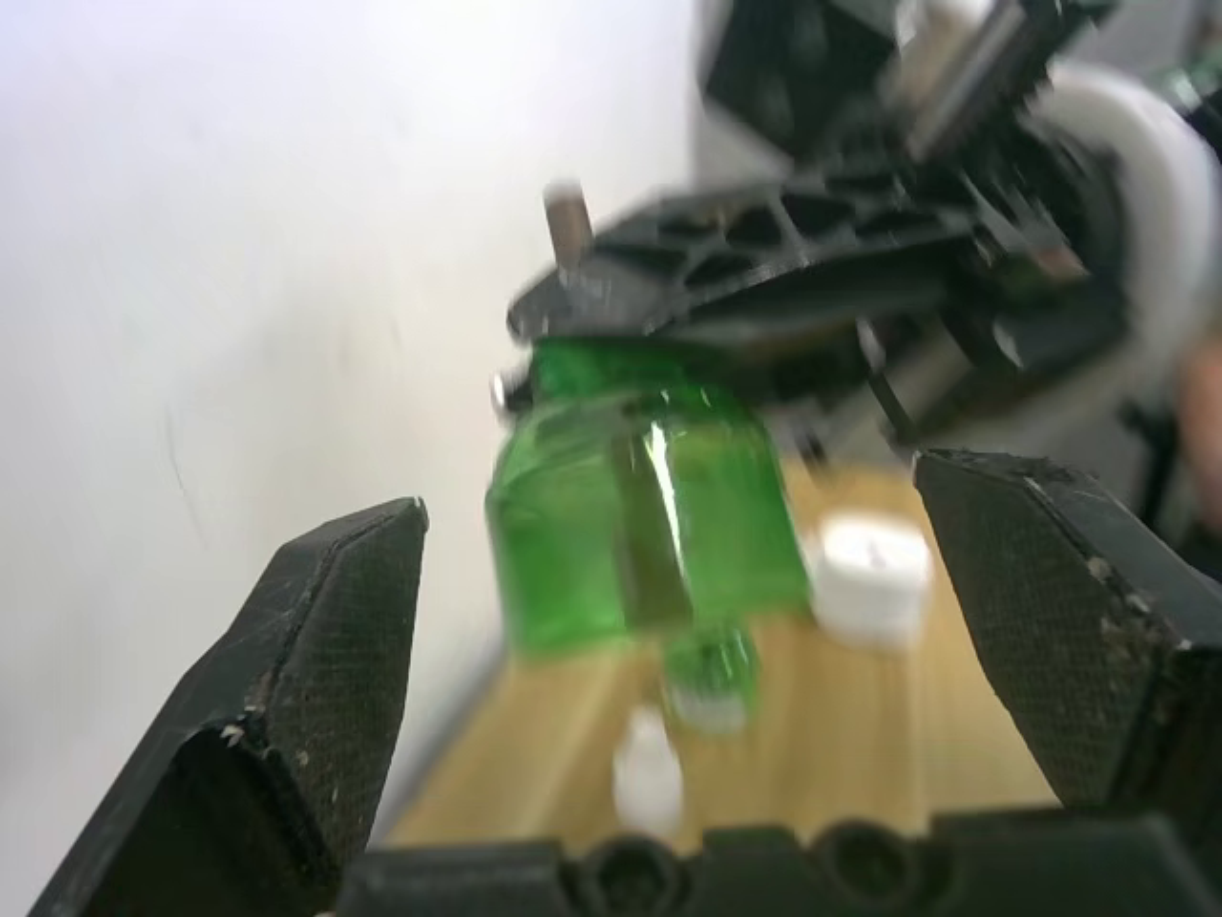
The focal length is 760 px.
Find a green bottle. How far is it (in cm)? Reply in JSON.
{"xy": [638, 516], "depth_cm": 10.1}
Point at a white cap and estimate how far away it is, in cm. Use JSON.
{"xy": [646, 763], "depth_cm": 32.7}
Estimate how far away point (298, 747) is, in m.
0.064
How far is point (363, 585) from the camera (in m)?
0.082
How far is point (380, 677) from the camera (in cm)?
8.4
